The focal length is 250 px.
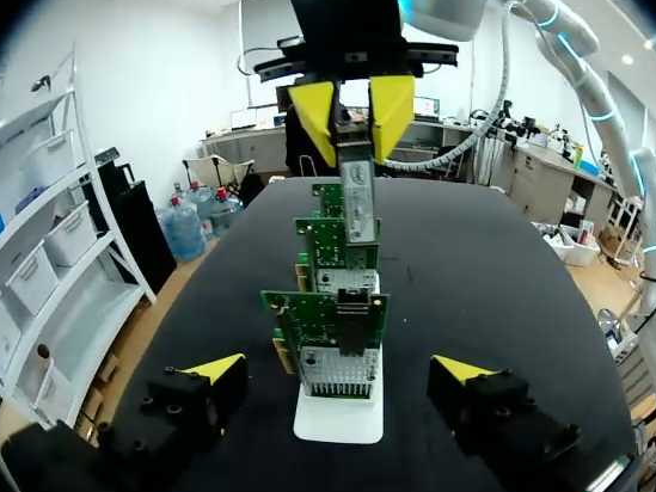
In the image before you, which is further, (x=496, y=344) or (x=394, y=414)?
(x=496, y=344)

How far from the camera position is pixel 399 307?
299 millimetres

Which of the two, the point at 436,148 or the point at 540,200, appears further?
the point at 436,148

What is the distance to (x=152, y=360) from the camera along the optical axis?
23.8cm

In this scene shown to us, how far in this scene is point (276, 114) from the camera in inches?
98.88

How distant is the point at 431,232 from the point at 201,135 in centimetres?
271.0

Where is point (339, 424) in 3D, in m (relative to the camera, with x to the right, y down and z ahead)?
(0.009, 0.158, 0.183)

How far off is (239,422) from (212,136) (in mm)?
2794

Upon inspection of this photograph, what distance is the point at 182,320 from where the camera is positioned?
11.67 inches

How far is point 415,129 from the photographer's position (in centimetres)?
248.6

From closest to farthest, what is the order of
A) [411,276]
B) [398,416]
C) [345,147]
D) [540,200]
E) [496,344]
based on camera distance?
[345,147], [398,416], [496,344], [411,276], [540,200]

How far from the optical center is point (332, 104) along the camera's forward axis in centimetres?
12.3

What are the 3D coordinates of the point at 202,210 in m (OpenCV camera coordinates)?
(-0.967, -0.286, 1.762)

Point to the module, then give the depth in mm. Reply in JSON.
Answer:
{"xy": [355, 196], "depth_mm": 112}

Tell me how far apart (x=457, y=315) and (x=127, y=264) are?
5.298 feet

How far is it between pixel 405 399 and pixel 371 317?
0.139 metres

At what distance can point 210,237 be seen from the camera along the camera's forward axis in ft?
6.008

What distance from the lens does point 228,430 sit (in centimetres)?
17.8
